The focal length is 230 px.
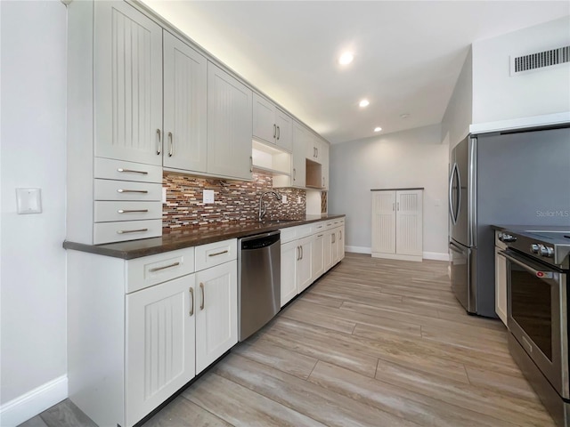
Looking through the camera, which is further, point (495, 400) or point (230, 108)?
point (230, 108)

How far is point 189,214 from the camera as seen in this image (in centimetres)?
209

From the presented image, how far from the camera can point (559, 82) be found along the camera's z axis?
2.03 meters

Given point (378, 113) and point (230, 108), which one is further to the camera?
point (378, 113)

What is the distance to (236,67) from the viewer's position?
2.47 metres

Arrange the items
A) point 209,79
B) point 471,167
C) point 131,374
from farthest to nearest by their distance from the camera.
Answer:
point 471,167 > point 209,79 > point 131,374

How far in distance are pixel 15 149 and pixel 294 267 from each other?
219 centimetres

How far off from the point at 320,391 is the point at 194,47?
2.49 meters

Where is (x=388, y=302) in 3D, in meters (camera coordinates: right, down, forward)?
(1.18, 1.00, 2.65)

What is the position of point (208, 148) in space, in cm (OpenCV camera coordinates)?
(-63, -54, 192)

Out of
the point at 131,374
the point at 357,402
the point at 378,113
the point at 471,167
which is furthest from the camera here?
the point at 378,113

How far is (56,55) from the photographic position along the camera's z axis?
131 centimetres

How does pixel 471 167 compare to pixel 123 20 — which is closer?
pixel 123 20

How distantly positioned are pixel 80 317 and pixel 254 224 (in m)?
1.50

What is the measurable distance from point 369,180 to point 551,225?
3.40 metres

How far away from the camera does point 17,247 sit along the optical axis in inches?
47.1

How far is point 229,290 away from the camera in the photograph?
5.37ft

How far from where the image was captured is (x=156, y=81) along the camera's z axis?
58.8 inches

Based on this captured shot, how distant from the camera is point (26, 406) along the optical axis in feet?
4.01

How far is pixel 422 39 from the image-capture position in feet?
7.17

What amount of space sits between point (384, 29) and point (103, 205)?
2525 millimetres

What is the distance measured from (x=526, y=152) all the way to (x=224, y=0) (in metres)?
2.76

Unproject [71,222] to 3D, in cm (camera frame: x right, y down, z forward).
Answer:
(-120, 5, 132)
